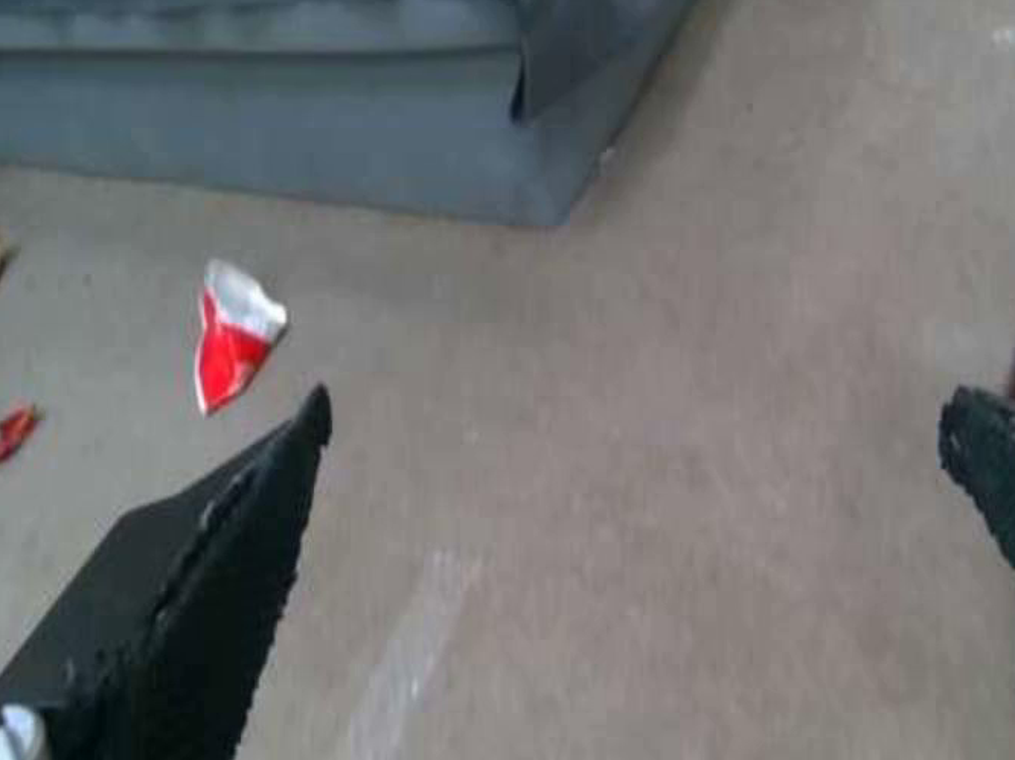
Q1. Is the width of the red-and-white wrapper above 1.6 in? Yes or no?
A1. Yes.

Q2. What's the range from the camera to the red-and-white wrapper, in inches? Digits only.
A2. 33

